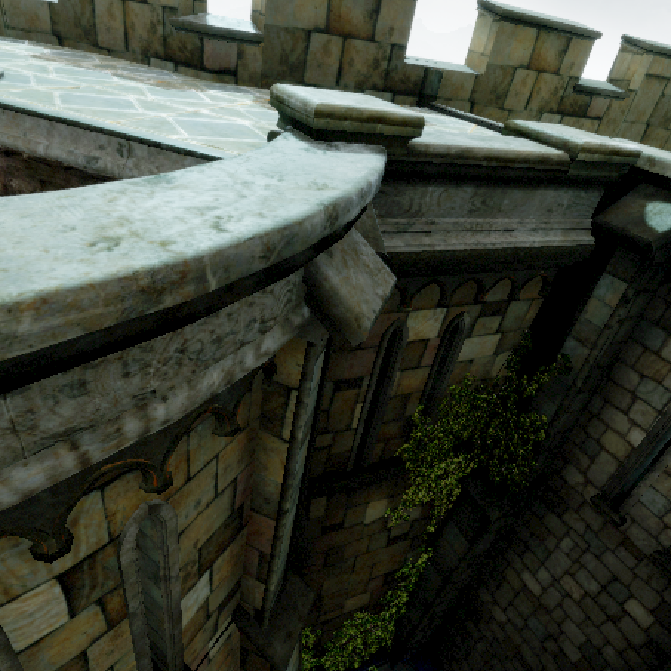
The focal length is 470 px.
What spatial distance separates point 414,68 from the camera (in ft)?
26.2

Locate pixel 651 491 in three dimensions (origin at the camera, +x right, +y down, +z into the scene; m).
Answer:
(4.06, 2.04, 6.13)

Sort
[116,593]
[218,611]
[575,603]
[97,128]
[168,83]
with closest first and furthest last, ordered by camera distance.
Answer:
[116,593]
[97,128]
[218,611]
[168,83]
[575,603]

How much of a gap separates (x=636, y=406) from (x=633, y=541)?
6.14ft

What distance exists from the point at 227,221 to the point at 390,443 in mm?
5615

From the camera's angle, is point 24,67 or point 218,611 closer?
point 218,611

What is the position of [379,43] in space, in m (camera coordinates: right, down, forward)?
(0.63, -4.28, 7.53)

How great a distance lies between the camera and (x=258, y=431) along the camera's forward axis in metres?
3.66

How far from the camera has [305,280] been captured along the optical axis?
2785mm

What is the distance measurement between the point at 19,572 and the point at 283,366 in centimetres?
188

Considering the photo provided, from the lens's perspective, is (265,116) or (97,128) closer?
(97,128)

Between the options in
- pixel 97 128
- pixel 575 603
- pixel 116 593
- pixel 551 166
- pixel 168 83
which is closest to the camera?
pixel 116 593

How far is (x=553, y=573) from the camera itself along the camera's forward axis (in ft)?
24.3

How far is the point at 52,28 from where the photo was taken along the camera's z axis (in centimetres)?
752

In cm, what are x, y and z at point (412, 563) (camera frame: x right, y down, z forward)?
(152, 456, 910)

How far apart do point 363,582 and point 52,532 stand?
779 cm

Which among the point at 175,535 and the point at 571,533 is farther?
the point at 571,533

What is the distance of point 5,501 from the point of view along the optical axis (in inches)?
60.9

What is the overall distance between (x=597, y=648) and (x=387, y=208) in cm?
709

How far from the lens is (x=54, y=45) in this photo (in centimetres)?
762

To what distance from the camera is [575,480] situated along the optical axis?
7.08 m

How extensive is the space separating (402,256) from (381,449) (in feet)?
10.9

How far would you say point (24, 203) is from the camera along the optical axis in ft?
5.84
